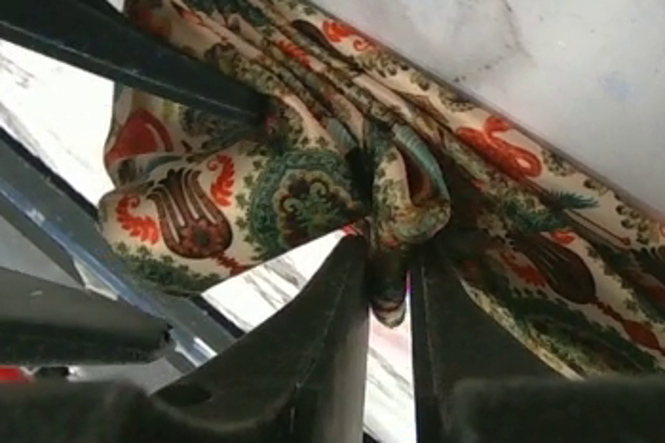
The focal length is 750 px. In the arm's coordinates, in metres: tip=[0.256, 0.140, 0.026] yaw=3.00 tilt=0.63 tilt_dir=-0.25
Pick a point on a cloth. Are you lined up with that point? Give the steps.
Cloth: pixel (367, 143)
Going straight down, the gripper lands at: (431, 205)
Offset right in the picture: about -0.006 m
Offset up in the picture: about 0.026 m
Picture right, in the arm's axes = (cos(yaw), sin(yaw)) = (cos(3.00), sin(3.00)) = (-0.990, 0.141)
Picture up, in the arm's axes = (-sin(yaw), cos(yaw)) = (-0.141, -0.990)
Move = offset right * picture right + offset up * picture up = -0.006 * (-0.990, 0.141) + 0.026 * (-0.141, -0.990) = (0.002, -0.027) m
New position = tip + move = (0.256, 0.140) + (0.002, -0.027) = (0.258, 0.113) m
Distance to move = sqrt(0.002^2 + (-0.027)^2) = 0.027 m
Lined up (within 0.02 m)? 0.027 >= 0.02, so no
